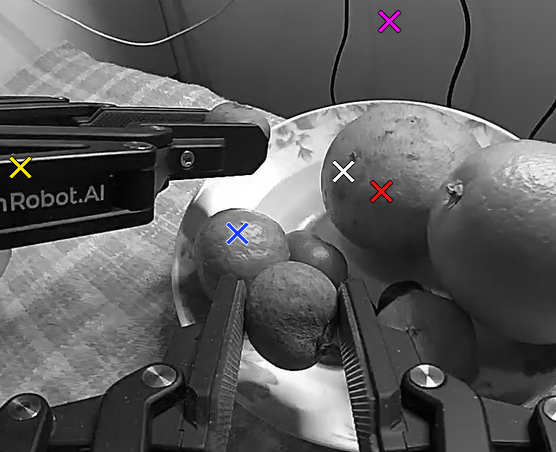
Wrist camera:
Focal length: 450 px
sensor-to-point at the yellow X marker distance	3.0 inches.
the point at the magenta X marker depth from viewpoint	13.2 inches.
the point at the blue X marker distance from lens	6.0 inches.
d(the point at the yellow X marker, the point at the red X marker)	4.8 inches.
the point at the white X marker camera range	6.7 inches.
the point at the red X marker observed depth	6.3 inches.
